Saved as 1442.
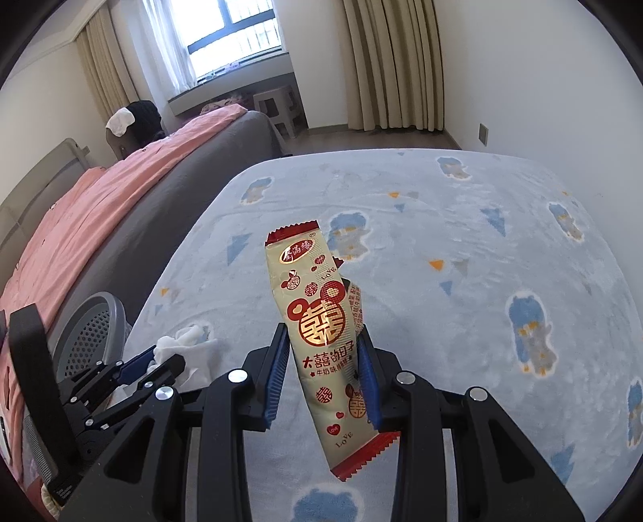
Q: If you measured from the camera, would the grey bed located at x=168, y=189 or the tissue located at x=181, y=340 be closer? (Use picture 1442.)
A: The tissue is in front.
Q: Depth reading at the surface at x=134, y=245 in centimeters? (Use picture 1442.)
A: I'd estimate 45.0 centimeters.
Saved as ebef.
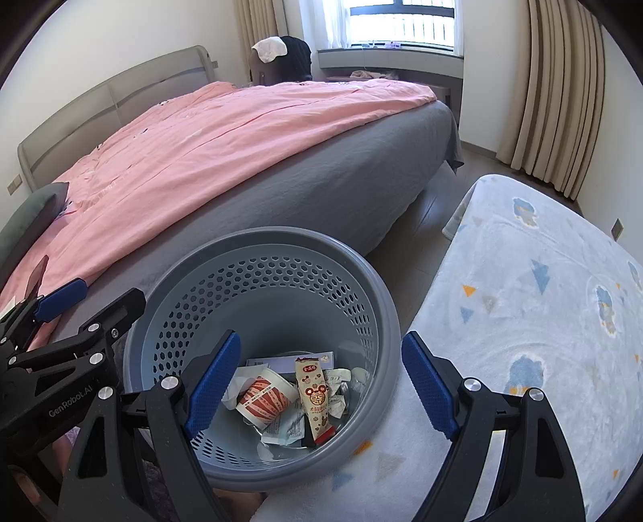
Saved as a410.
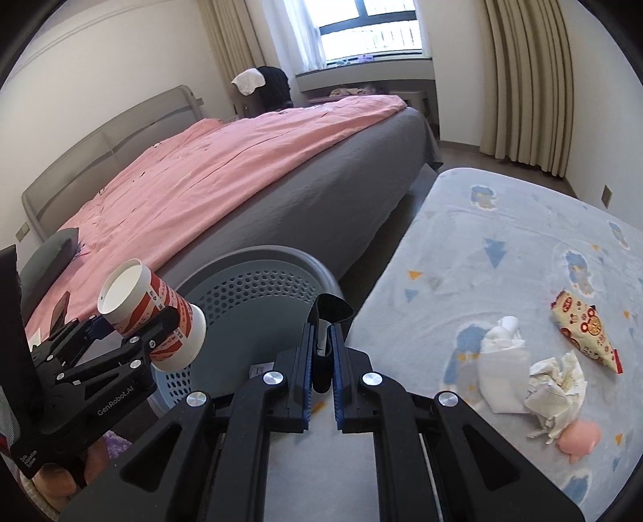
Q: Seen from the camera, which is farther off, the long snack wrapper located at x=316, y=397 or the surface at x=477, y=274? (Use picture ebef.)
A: The long snack wrapper located at x=316, y=397 is the more distant one.
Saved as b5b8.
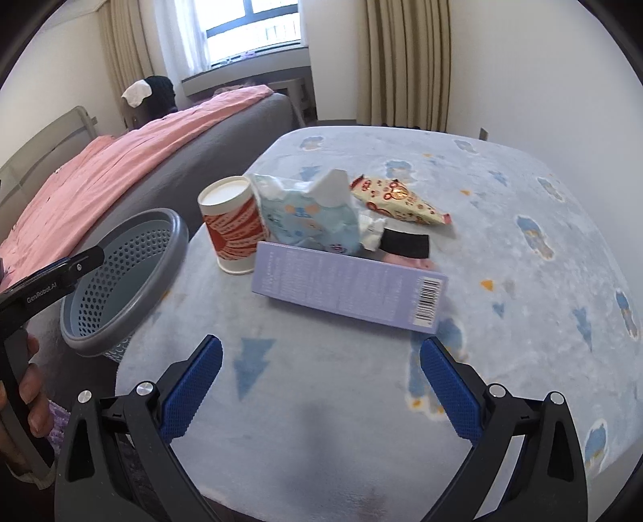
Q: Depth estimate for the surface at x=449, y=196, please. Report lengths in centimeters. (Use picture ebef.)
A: Looks like 111.9 centimeters.
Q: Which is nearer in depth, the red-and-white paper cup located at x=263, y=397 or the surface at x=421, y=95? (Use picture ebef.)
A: Closer: the red-and-white paper cup located at x=263, y=397
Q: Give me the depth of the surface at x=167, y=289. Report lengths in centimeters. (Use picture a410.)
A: Somewhere near 16.4 centimeters.
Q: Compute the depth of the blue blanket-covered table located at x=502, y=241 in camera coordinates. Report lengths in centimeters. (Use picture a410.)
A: I'd estimate 26.8 centimeters.
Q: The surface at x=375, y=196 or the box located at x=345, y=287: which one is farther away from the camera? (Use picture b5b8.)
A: The surface at x=375, y=196 lies farther out.
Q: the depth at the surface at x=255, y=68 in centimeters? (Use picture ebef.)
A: Roughly 132.7 centimeters from the viewpoint.
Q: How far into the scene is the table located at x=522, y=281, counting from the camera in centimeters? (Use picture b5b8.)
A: Around 19.9 centimeters.
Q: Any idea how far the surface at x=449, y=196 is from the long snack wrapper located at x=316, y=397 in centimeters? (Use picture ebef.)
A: Roughly 118.8 centimeters.
